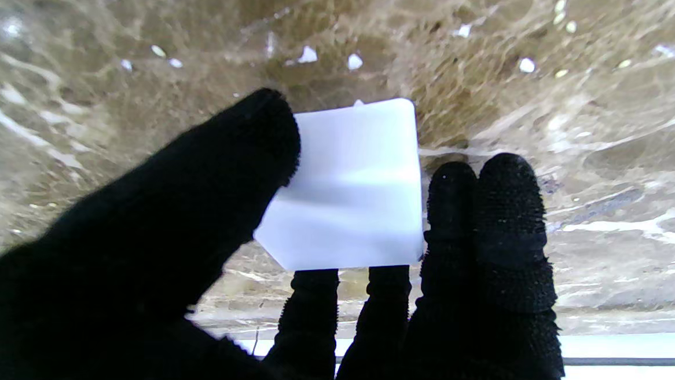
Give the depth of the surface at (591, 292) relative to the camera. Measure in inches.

It's 9.2 in away.

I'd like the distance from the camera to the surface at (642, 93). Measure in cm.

Somewhere near 9.5 cm.

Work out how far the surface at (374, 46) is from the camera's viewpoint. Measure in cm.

8.9 cm, roughly.

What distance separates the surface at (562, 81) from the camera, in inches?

About 3.7 in.

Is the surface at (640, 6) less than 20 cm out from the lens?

yep

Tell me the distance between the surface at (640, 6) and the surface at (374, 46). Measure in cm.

I get 6.7 cm.

